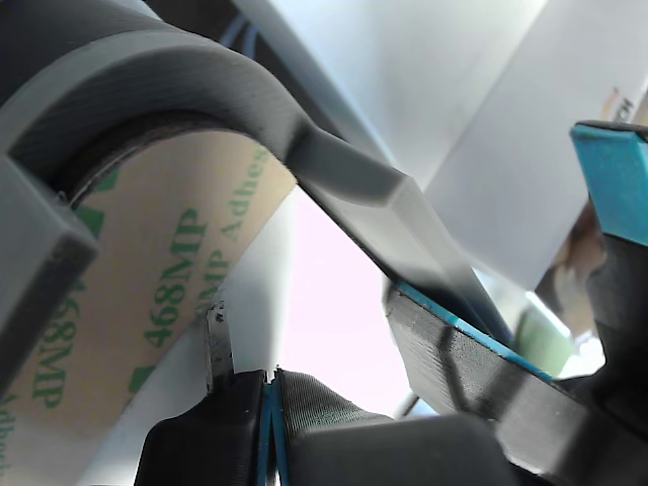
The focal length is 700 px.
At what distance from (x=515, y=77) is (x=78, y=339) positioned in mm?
292

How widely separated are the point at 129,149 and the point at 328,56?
0.18 meters

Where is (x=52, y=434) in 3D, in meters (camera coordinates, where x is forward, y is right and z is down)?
(0.097, -0.044, 0.027)

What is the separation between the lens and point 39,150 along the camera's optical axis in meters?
0.08

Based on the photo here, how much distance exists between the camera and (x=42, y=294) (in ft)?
0.22

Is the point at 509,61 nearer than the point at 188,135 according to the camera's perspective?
No

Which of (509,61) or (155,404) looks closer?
(155,404)

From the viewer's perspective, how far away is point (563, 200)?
0.30 meters

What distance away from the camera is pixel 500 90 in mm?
336

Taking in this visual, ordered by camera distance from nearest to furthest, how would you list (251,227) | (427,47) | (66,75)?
1. (66,75)
2. (251,227)
3. (427,47)

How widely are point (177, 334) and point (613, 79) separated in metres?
0.28

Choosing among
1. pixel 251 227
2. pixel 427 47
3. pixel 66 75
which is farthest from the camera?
pixel 427 47

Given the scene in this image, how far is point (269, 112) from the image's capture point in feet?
0.36

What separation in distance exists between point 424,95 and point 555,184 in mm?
73

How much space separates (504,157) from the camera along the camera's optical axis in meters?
0.32

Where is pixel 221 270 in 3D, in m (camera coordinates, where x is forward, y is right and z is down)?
(0.109, -0.018, 0.002)

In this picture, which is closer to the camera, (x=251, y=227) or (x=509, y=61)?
(x=251, y=227)

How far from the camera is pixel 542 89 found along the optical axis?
0.33 metres

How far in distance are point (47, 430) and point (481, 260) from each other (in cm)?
24.7

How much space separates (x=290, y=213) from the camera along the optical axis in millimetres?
115

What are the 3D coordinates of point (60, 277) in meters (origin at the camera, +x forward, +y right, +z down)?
(0.068, -0.029, 0.002)

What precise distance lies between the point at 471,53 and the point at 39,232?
27.8 centimetres

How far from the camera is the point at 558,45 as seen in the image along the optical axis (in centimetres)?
32.8
